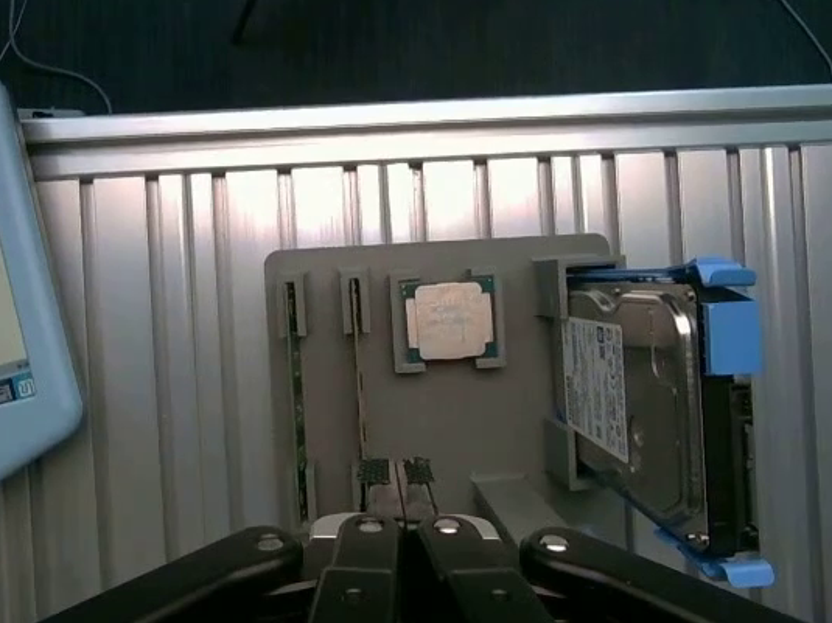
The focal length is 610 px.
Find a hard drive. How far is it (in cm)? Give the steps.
Position in the image: (663, 424)
Opposite edges: (649, 278), (660, 525)
Apparent span = sqrt((660 - 649)^2 + (525 - 278)^2) = 247 px
Actual span: about 10.1 cm
Distance = focal length * actual span / apparent span = 610 * 10.1 / 247 = 24.9 cm
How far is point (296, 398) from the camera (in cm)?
35.4
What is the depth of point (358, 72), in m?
1.197
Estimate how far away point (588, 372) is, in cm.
30.8
